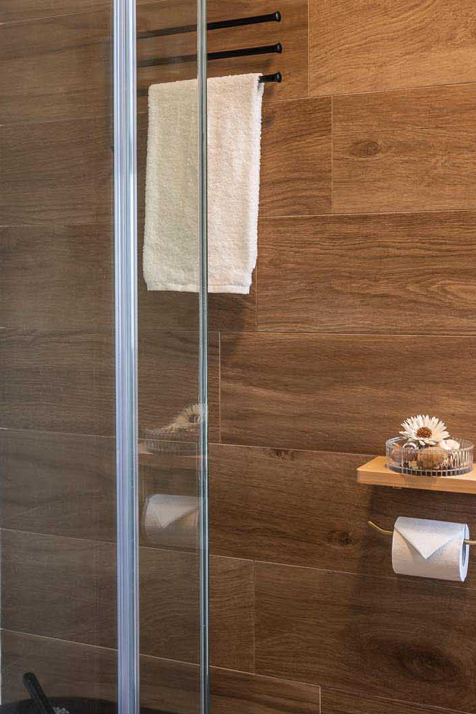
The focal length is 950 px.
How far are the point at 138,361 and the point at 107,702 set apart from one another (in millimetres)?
422

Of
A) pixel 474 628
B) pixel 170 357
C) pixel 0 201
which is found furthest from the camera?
pixel 474 628

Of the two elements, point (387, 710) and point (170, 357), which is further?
point (387, 710)

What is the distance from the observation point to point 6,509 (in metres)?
1.11

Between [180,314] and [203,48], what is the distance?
387 millimetres

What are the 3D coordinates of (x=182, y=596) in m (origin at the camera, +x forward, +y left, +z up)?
(1.32, 0.08, -0.33)

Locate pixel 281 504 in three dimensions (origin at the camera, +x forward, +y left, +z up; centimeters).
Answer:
(184, -8, -28)

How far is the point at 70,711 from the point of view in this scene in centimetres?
115

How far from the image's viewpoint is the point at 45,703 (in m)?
1.14

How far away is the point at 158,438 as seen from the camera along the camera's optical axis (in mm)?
1262

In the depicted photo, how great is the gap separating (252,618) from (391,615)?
0.29 metres

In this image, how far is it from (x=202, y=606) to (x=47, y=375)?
1.47 ft

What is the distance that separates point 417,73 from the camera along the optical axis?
65.4 inches

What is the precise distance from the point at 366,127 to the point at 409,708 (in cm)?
105

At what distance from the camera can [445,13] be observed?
1.63 m

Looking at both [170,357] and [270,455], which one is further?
[270,455]

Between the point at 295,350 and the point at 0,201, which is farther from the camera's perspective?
the point at 295,350

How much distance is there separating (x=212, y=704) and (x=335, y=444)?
0.60 m

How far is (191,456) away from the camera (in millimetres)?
1343

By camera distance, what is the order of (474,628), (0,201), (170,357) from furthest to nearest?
(474,628) > (170,357) > (0,201)

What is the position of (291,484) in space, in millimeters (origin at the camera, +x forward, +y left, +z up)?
(1827, -102, -242)

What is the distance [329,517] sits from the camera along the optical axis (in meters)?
1.79

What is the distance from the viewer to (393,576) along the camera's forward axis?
174 centimetres
